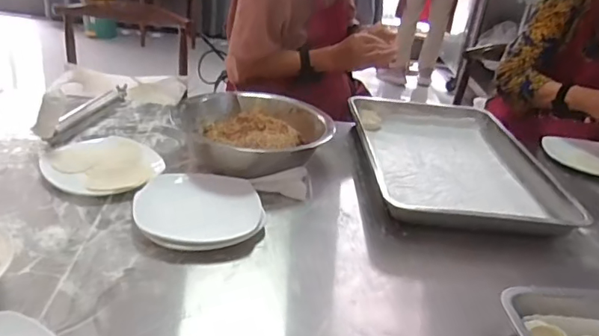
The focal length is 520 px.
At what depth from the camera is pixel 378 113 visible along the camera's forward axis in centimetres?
118.9

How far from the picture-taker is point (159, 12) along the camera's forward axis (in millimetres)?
1496

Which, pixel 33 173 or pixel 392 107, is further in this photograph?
pixel 392 107

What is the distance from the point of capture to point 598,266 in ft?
2.582

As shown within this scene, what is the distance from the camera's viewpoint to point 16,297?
0.581 metres

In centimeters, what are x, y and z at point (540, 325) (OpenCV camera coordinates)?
(29.2, 19.2, 63.1)

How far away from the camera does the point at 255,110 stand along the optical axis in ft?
3.305

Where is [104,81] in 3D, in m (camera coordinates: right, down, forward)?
(-0.568, -0.251, 1.487)

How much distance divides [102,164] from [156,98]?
687mm

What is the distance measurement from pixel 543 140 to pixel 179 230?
2.947 feet

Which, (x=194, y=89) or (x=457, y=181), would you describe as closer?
(x=457, y=181)

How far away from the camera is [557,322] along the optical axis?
2.044 ft

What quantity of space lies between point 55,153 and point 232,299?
0.444 meters

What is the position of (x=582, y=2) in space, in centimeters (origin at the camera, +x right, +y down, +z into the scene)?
(69.4, -40.6, 127.2)

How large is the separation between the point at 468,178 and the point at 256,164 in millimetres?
428

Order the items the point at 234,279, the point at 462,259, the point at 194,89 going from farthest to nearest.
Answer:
the point at 194,89, the point at 462,259, the point at 234,279

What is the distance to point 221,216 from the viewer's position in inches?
28.86

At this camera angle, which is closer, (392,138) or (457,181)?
(457,181)

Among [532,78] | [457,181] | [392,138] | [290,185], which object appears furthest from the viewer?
[532,78]

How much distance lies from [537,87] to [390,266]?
0.726m

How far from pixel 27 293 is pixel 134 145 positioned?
372mm

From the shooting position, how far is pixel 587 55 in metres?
1.295

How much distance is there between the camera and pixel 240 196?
784mm
